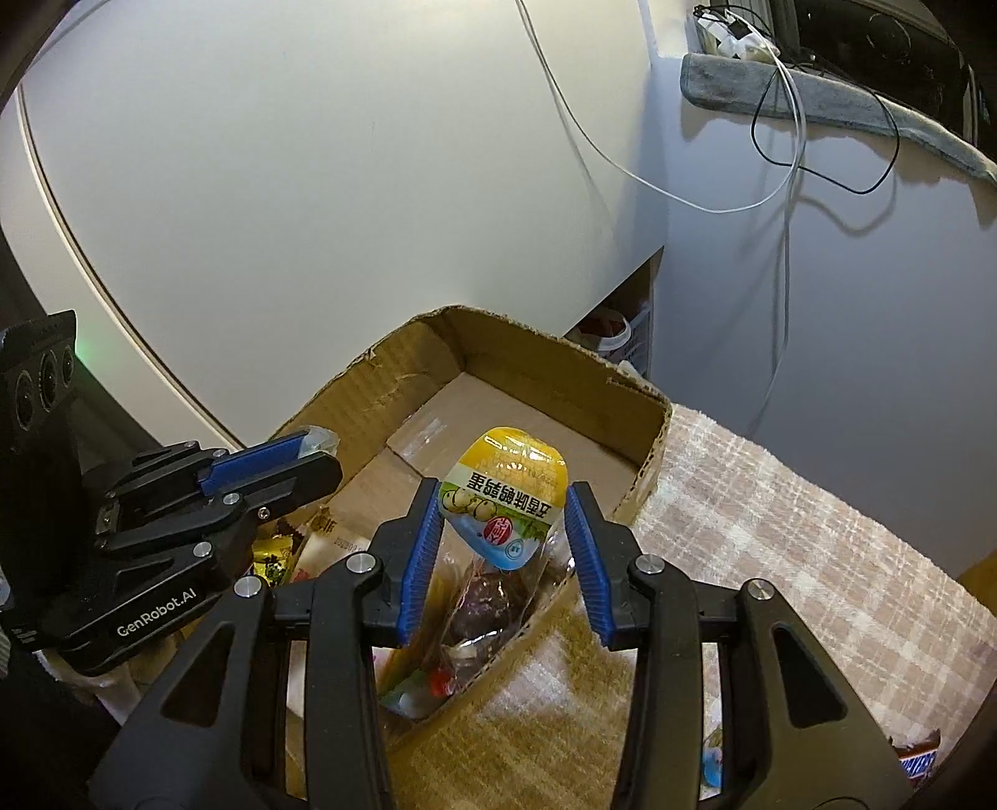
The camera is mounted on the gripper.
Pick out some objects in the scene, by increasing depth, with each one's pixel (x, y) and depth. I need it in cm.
- clear plastic snack bag: [505, 496], 11.3 cm
- cardboard box: [404, 410], 25.5 cm
- white plastic bucket: [613, 321], 62.6 cm

